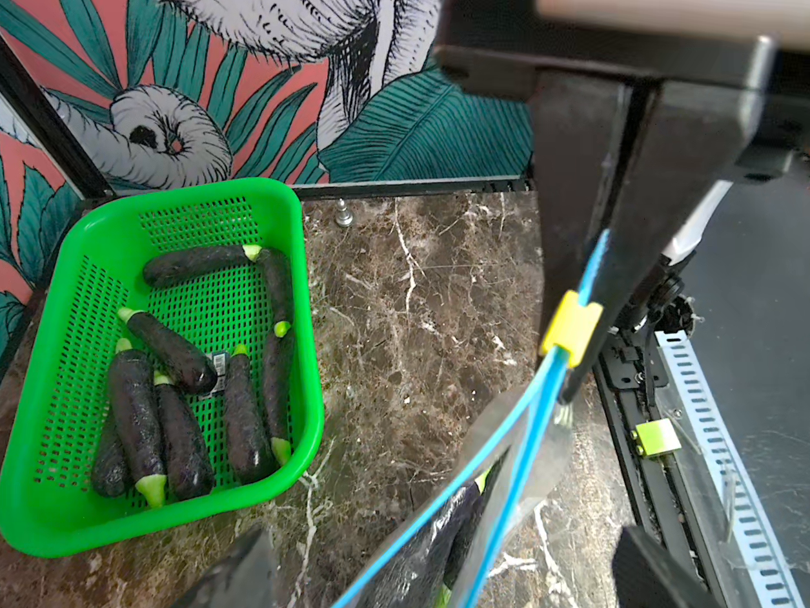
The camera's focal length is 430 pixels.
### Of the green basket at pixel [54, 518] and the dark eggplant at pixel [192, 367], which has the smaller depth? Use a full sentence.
Of the green basket at pixel [54, 518] and the dark eggplant at pixel [192, 367], the one in front from the camera's view is the green basket.

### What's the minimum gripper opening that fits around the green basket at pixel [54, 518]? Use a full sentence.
For the green basket at pixel [54, 518], the width is 268 millimetres.

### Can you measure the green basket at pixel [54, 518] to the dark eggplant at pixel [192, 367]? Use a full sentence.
From the green basket at pixel [54, 518] to the dark eggplant at pixel [192, 367] it is 160 millimetres.

